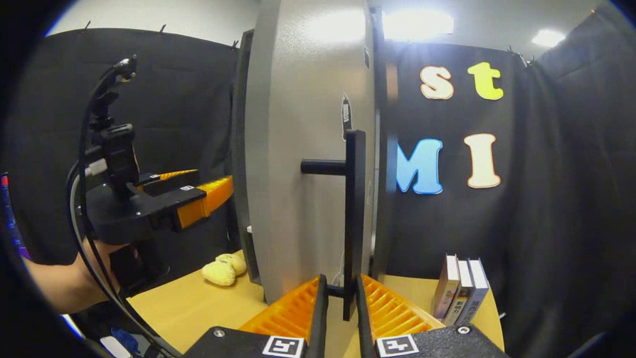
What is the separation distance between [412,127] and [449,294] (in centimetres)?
83.6

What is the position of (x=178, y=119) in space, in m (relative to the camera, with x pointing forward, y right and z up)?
(1.022, -0.758, 0.354)

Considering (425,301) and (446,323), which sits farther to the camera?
(425,301)

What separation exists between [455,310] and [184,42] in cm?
179.5

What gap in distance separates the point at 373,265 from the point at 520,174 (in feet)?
2.85

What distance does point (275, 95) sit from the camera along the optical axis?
10.4 cm

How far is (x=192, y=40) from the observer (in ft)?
3.19

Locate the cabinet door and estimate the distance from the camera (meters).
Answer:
(310, 148), 0.142 meters

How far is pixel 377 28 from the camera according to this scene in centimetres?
37.0

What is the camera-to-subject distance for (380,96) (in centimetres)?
39.6

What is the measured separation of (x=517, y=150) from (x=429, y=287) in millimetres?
805

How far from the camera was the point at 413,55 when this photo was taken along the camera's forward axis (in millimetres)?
999

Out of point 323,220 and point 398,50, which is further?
point 398,50

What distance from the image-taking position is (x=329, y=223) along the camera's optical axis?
175 millimetres

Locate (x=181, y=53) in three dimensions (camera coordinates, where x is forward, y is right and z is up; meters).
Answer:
(0.943, -0.811, 0.798)

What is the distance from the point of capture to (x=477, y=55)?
2.796ft

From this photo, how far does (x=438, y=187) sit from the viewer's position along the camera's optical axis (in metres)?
0.92

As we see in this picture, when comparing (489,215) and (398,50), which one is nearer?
(489,215)
